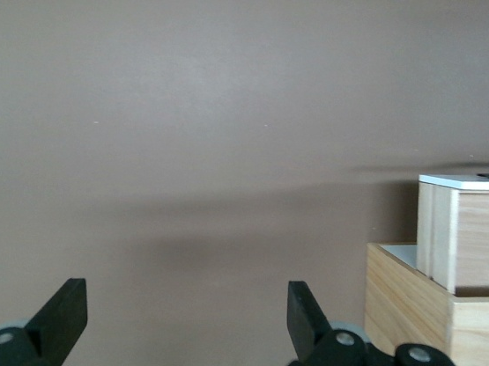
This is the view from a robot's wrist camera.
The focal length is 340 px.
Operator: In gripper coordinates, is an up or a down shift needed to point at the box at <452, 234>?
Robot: down
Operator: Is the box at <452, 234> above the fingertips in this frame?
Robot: yes
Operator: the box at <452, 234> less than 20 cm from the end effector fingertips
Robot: no
